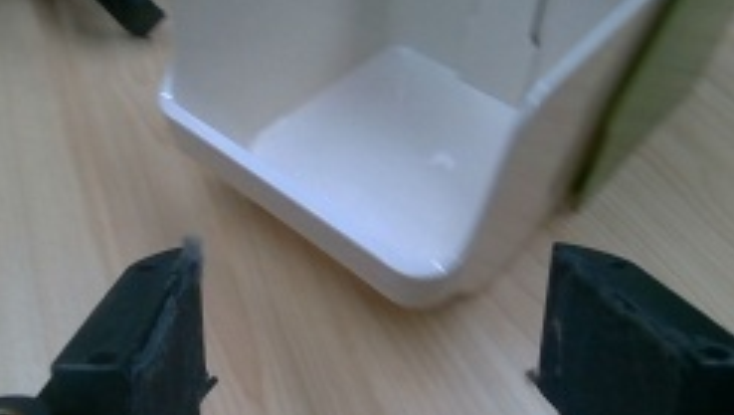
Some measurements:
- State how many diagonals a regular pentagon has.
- Five diagonals
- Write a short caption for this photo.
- Gripper approaching a white plastic container
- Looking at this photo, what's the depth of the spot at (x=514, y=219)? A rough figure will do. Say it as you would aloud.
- Twenty-four centimetres.
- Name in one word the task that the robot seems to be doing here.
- Grasping
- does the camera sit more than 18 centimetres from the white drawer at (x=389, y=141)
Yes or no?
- Yes.
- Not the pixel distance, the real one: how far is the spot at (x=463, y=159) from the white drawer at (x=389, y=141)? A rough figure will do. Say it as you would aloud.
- Four centimetres.
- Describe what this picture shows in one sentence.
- Two dark gripper jaws are in front of an open white plastic container on a light wood-grain surface, with a flat green object behind it at the right.
